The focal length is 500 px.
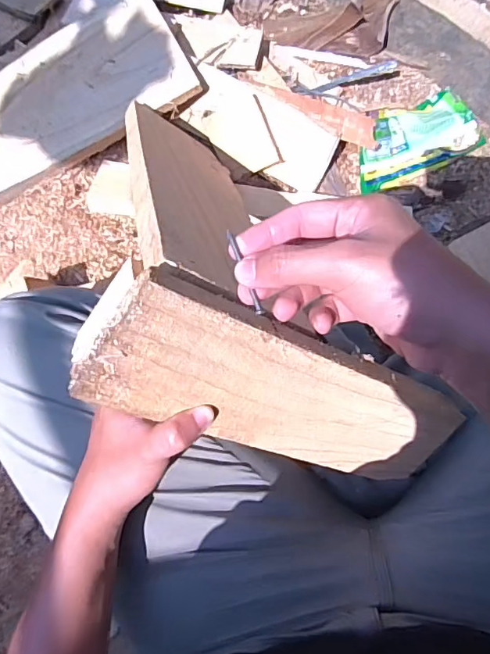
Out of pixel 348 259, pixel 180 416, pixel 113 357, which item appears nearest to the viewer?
pixel 348 259

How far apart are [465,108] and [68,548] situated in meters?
0.67

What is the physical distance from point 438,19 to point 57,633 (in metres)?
0.78

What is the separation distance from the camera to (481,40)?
0.61 metres

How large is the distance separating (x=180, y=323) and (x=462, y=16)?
0.62 meters

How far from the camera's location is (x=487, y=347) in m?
0.22

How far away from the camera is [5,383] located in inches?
16.25

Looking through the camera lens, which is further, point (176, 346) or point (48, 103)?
point (48, 103)

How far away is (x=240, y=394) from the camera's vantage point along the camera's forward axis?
342 millimetres

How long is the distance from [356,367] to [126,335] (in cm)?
17.0

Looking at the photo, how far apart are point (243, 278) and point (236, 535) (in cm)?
25.0

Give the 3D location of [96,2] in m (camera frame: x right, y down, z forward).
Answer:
(-0.206, -0.455, 0.683)

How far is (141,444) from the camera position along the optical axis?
34.1cm

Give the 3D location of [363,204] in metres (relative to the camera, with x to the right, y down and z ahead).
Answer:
(0.065, -0.068, 0.265)

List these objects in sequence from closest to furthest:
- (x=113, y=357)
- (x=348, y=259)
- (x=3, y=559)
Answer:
1. (x=348, y=259)
2. (x=113, y=357)
3. (x=3, y=559)

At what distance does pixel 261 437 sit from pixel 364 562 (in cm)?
14.6

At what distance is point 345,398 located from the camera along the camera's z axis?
37.4 cm

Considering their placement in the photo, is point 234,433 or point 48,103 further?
point 48,103

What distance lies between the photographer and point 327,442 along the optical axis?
39.8cm

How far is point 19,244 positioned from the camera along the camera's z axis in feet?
2.15

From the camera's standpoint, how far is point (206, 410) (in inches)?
13.22

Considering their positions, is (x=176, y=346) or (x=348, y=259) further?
(x=176, y=346)

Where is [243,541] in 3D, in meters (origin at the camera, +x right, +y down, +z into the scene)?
(0.000, 0.177, 0.421)
